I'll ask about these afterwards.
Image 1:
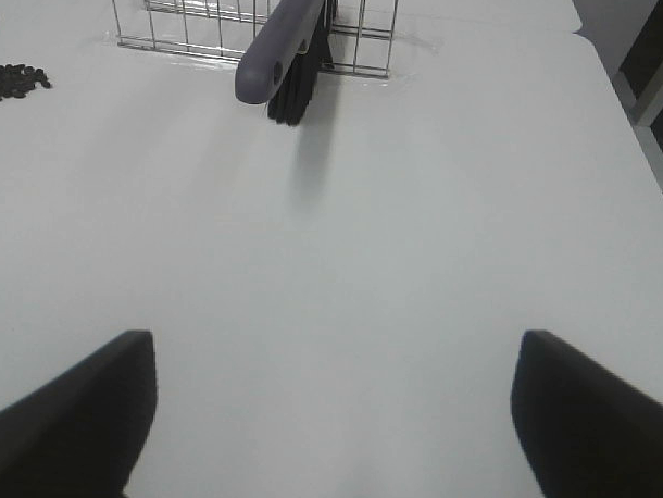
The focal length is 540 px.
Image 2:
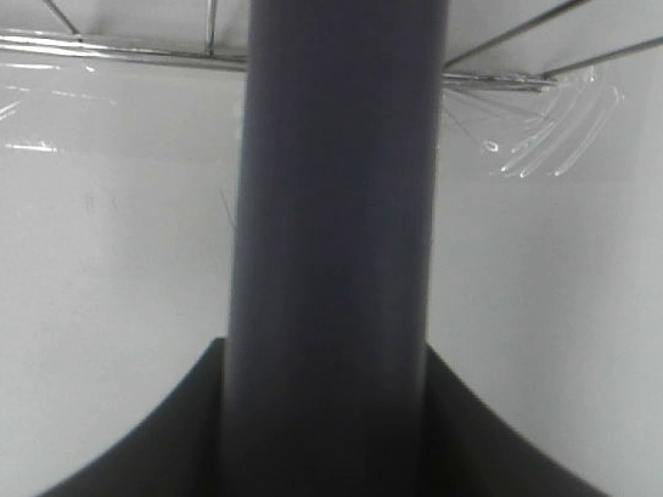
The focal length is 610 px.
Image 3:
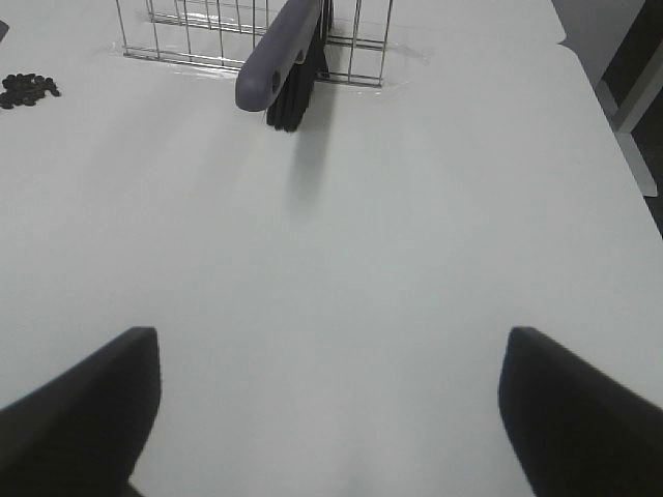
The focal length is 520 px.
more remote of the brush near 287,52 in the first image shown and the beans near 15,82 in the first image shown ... The beans.
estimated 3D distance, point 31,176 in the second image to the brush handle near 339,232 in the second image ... 0.135 metres.
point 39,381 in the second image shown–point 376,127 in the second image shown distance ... 0.157 metres.
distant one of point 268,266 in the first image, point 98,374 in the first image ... Point 268,266 in the first image.
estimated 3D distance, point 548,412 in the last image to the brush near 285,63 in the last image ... 0.344 metres.
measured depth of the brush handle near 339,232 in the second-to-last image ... 0.086 metres.
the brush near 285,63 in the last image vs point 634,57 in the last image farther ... Point 634,57 in the last image.
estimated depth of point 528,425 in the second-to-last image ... 0.230 metres.
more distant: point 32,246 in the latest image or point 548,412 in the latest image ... Point 32,246 in the latest image.
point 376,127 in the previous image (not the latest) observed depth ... 0.087 metres.
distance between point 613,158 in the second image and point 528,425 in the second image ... 0.101 metres.
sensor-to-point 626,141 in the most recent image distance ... 1.698 metres.
